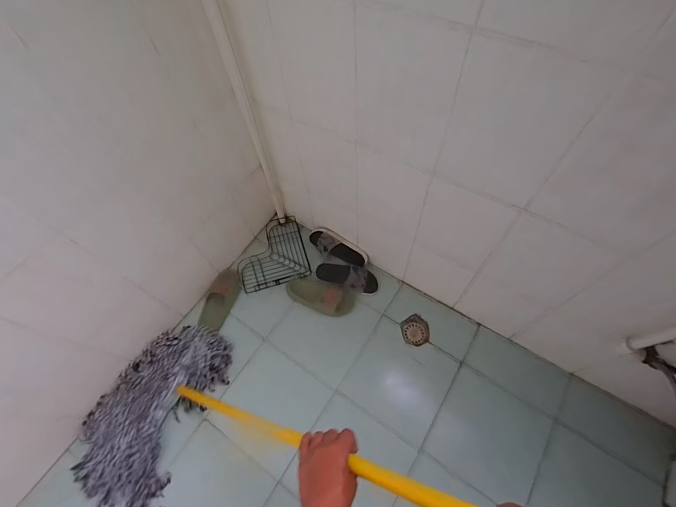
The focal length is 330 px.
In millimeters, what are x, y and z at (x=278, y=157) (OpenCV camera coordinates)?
(-188, -303, 1045)

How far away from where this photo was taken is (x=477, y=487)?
0.936 metres

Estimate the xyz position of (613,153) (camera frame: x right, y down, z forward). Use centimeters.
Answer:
(43.6, -15.9, 52.5)

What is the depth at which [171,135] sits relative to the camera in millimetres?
825

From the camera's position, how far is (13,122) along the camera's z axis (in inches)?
23.13

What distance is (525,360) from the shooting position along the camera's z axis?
104.4cm

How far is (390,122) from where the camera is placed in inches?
26.90

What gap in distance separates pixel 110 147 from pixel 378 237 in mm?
762

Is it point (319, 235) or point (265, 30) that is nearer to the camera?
point (265, 30)

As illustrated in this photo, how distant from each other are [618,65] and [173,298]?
1.201 metres

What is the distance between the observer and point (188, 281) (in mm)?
1136

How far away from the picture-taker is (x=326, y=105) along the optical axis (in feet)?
2.515

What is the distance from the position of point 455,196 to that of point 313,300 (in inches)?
24.03

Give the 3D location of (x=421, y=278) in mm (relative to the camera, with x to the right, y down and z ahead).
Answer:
(283, 86, 1126)

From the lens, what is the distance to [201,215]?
1.063 metres

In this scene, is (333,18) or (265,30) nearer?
(333,18)

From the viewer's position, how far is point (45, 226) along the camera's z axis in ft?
2.246

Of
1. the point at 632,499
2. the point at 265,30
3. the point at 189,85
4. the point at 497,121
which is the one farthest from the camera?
the point at 632,499

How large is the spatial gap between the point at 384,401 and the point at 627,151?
2.859 feet

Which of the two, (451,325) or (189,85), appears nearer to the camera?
(189,85)

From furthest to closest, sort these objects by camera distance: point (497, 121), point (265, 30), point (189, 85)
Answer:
point (189, 85) > point (265, 30) > point (497, 121)

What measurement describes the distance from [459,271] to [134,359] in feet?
3.541

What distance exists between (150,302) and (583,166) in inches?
45.11
